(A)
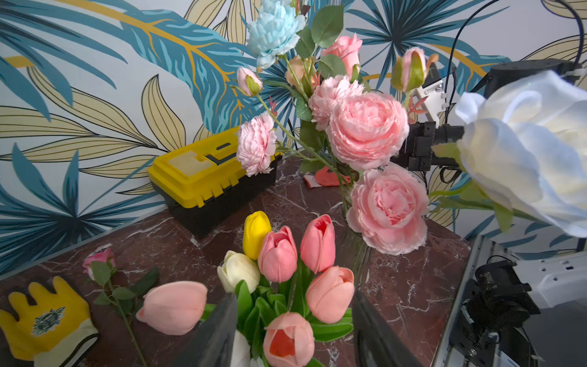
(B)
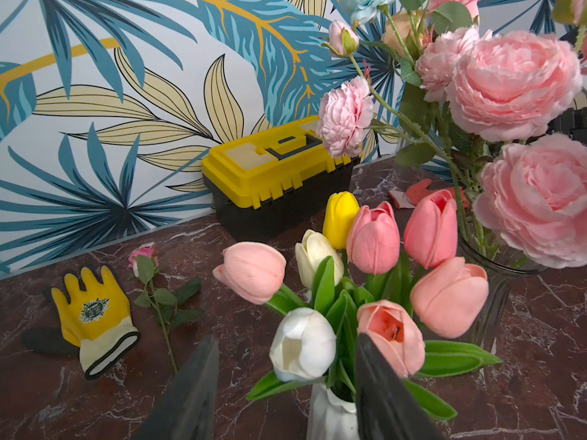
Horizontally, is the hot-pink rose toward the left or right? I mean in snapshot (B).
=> right
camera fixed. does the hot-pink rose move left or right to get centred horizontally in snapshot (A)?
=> left
